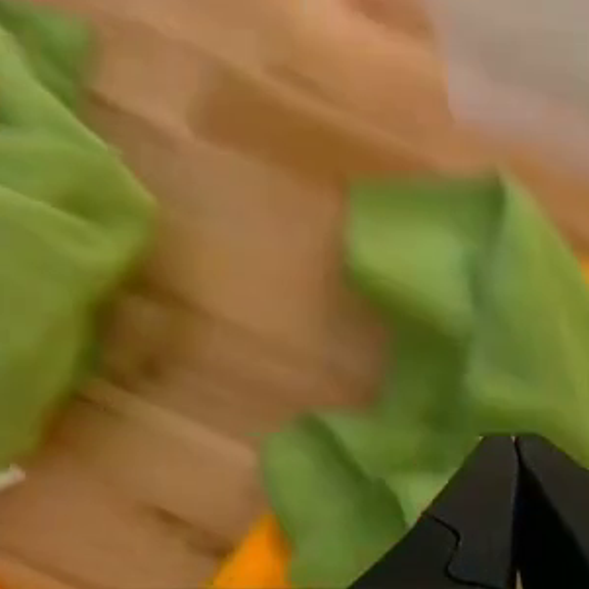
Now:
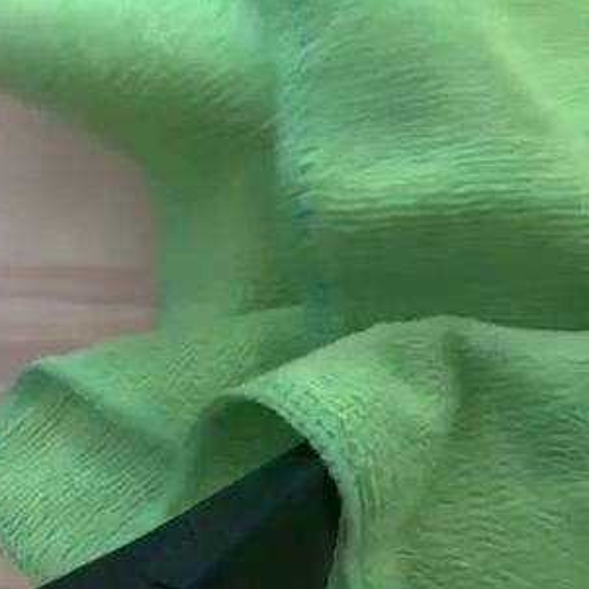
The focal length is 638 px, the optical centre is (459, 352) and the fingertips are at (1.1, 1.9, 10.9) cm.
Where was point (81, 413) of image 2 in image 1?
[325, 444]
